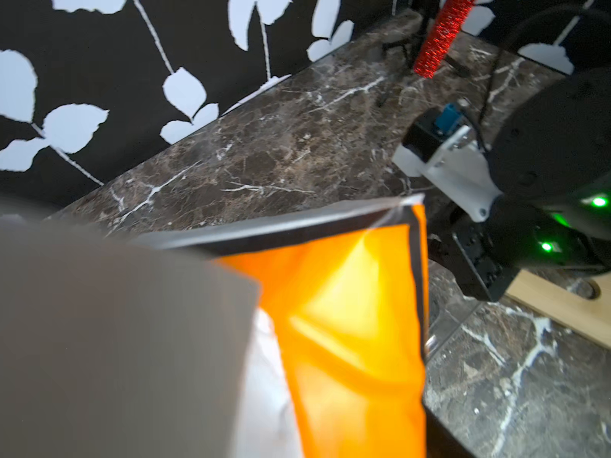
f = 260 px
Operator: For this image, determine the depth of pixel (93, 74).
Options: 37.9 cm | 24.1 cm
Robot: 37.9 cm
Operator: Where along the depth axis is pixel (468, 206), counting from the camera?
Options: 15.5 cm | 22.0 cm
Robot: 22.0 cm
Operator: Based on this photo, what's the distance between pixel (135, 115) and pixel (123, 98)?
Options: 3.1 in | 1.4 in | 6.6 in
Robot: 1.4 in
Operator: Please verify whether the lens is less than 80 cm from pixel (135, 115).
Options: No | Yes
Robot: Yes
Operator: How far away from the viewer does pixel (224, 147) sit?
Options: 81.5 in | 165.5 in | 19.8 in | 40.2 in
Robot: 19.8 in
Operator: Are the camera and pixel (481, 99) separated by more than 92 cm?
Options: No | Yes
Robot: No
